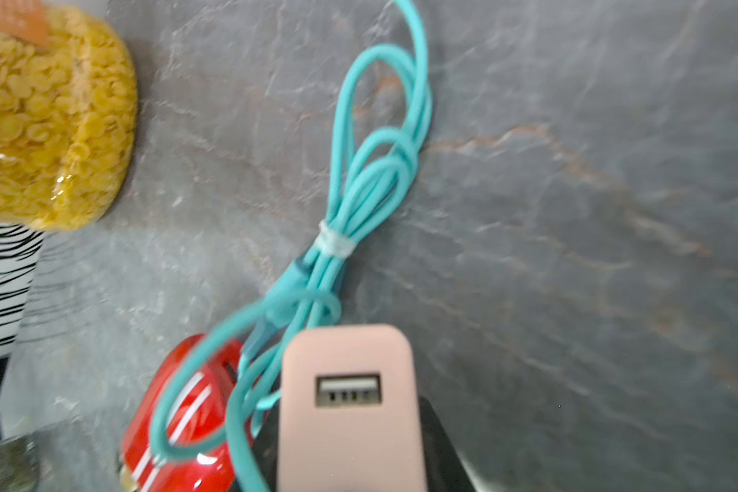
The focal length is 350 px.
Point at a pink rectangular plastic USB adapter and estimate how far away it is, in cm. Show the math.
Location: (350, 424)
Edge pixels: (279, 427), (420, 427)
Size in pixels = 420 - 279 = 141 px
Real size ~ 2.6 cm
Distance = focal length * real size / size in pixels = 350 * 2.6 / 141 = 6.5 cm
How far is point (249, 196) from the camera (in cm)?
15.9
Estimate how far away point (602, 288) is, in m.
0.08
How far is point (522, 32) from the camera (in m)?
0.10
